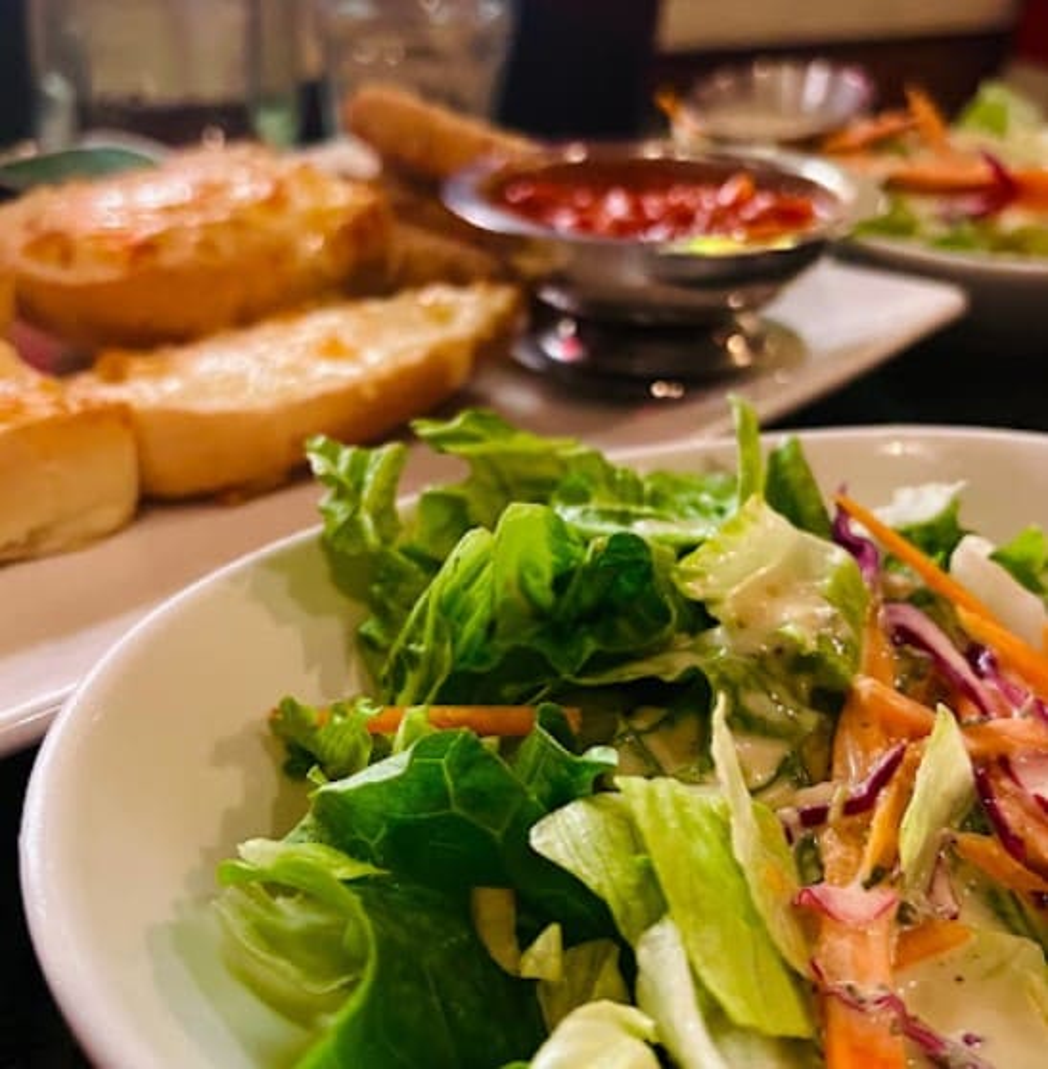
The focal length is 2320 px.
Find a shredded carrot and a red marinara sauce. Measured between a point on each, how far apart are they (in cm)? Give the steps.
Shredded carrot: at (470, 719), depth ≈ 35.3 cm
Red marinara sauce: at (658, 202), depth ≈ 55.0 cm
Offset across the image ≈ 11.4 cm
Depth offset = 55.0 - 35.3 = 19.7 cm
Distance = √(offset across the image² + depth offset²) = √(11.4² + 19.7²) = 22.8 cm
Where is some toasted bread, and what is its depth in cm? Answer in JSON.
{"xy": [297, 384], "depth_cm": 48.2}
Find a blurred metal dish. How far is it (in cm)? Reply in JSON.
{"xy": [658, 261], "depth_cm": 50.9}
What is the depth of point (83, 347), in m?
0.533
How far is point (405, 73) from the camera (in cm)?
72.6
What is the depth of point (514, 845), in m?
0.328
